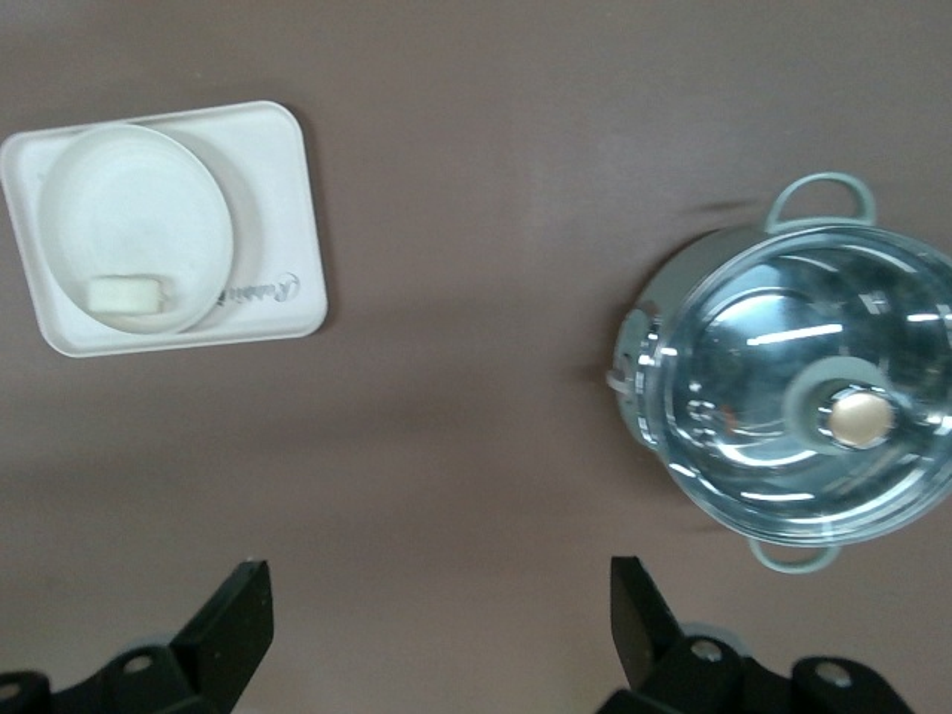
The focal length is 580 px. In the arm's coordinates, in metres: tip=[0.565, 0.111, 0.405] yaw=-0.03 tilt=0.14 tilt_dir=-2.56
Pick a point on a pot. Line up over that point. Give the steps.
Pot: at (729, 393)
Spot straight below the gripper: (510, 340)
Error right in the picture: about 0.190 m
Error up in the picture: about -0.037 m
Picture right, in the arm's axes = (cos(yaw), sin(yaw)) = (cos(-0.03), sin(-0.03)) = (1.000, -0.030)
Picture up, in the arm's axes = (-sin(yaw), cos(yaw)) = (0.030, 1.000)
Move = error right * picture right + error up * picture up = 0.190 * (1.000, -0.030) + (-0.037) * (0.030, 1.000) = (0.189, -0.043) m
New position = tip + move = (0.565, 0.111) + (0.189, -0.043) = (0.754, 0.068) m
Length of the move = sqrt(0.189^2 + (-0.043)^2) = 0.194 m
Lined up before moving (within 0.02 m)? 0.194 >= 0.02, so no
